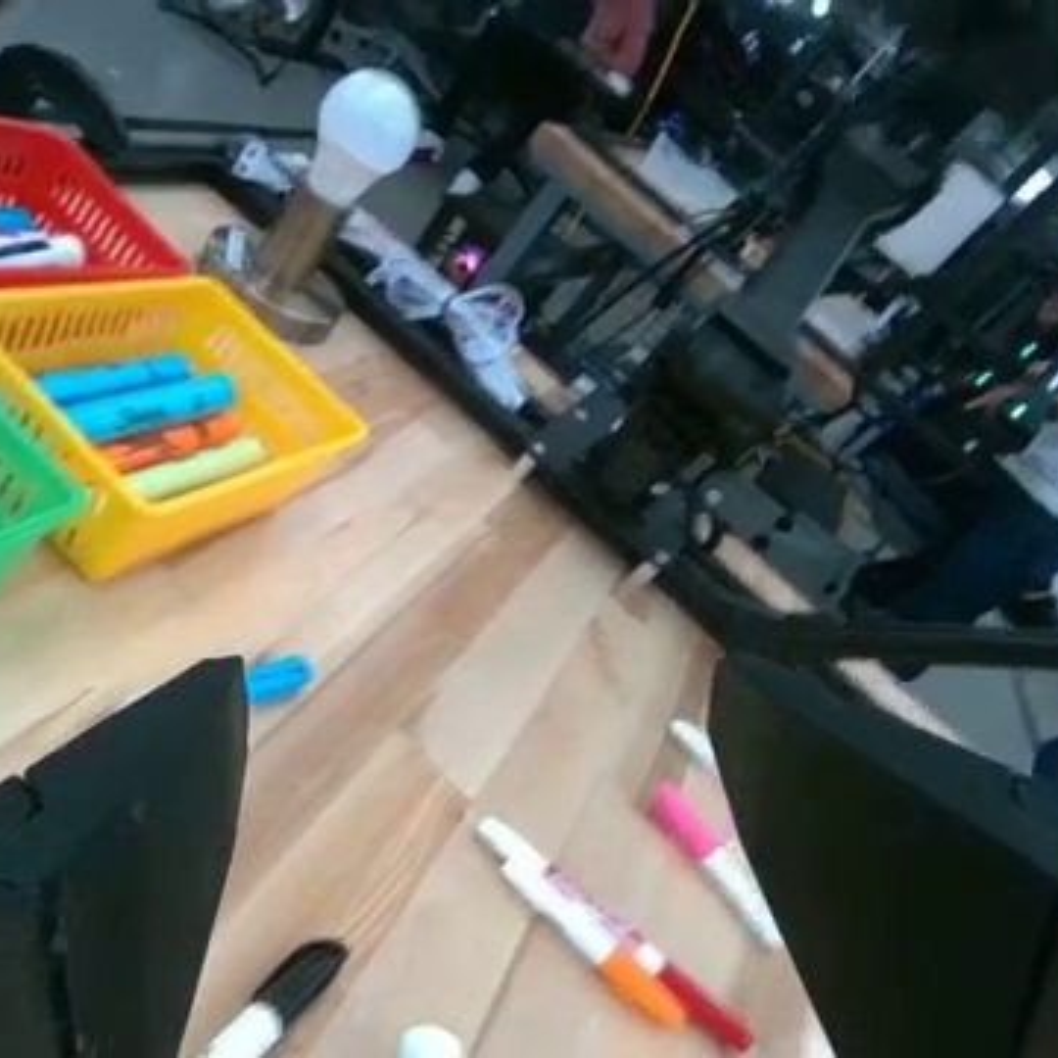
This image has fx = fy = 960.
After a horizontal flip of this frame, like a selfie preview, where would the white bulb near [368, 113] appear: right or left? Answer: Right.
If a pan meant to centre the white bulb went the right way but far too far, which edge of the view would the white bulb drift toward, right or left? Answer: Right.
